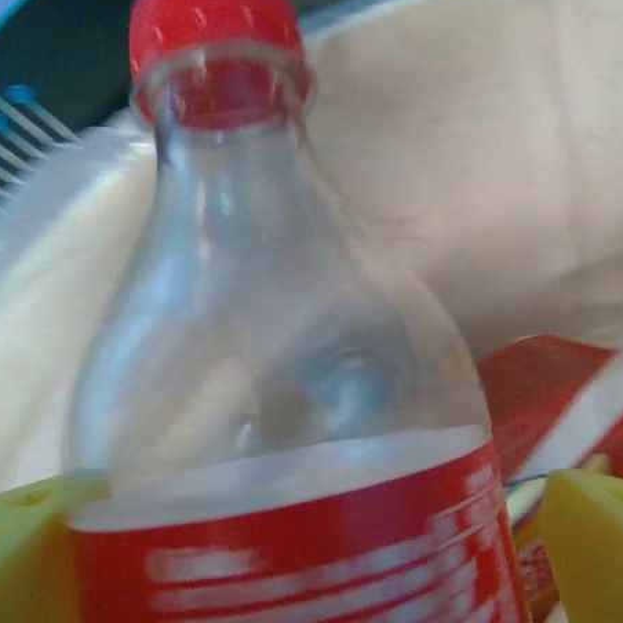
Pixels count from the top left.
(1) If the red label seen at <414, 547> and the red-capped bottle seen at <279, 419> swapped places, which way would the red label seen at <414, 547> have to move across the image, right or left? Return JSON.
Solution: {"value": "left"}
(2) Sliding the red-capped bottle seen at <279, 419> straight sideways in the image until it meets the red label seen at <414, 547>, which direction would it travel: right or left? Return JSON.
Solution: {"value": "right"}
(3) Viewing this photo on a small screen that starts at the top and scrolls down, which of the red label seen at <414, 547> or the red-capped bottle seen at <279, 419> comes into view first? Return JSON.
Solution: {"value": "the red-capped bottle"}
